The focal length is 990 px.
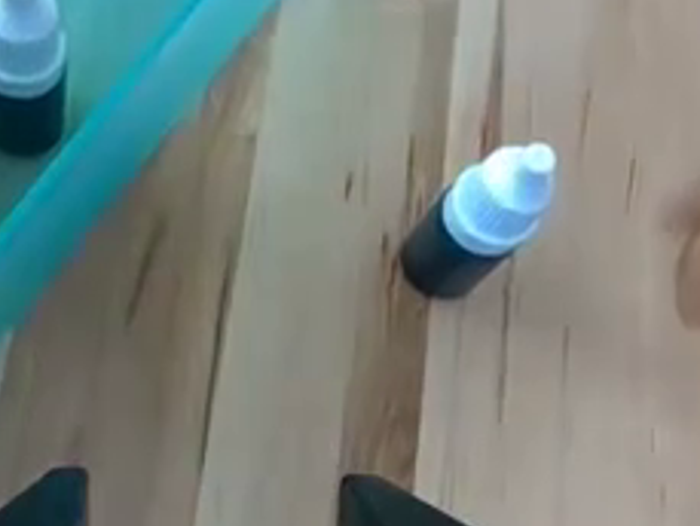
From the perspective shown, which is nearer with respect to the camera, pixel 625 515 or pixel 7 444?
pixel 7 444

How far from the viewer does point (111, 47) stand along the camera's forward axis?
23.4 centimetres

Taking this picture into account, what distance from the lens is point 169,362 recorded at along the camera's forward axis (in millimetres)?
207

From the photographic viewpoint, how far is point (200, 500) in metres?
0.197

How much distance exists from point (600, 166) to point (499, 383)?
0.064 m

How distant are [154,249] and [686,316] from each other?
124 millimetres

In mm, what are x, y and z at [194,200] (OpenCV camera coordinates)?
(-35, -14, 224)

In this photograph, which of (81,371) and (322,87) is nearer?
(81,371)

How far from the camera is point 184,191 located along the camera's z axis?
0.224 metres

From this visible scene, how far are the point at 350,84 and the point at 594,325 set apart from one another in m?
0.080

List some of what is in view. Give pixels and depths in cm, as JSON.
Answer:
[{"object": "small bottle", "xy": [478, 224], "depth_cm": 20.3}]

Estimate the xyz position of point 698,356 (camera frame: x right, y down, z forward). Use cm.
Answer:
(7.7, 2.2, 24.4)

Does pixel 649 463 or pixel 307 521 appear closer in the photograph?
pixel 307 521

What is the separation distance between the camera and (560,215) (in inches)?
9.81

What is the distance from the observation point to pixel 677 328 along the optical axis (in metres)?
0.246

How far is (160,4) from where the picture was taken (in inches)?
9.54

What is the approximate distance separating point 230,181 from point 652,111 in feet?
0.361

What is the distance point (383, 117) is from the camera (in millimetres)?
247
